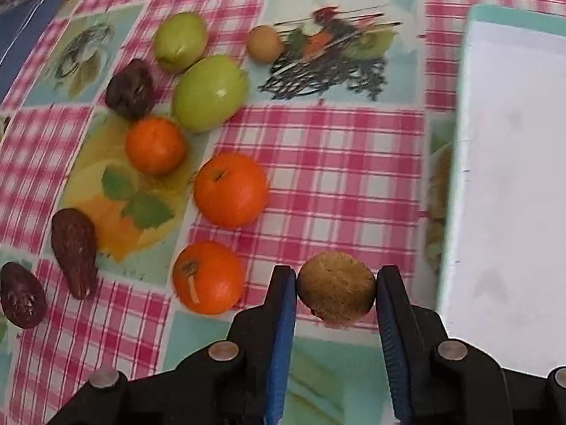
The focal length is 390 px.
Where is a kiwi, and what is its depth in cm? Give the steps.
Position in the image: (337, 295)
Endpoints: (304, 263), (368, 311)
Apparent span = √((368 − 304)² + (311 − 263)²) = 80 px
Real span ≈ 2.5 cm
Depth = focal length × real span ÷ apparent span = 390 × 2.5 ÷ 80 = 12.2 cm
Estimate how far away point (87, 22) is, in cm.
32.7
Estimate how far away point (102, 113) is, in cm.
26.2
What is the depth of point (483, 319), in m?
0.16
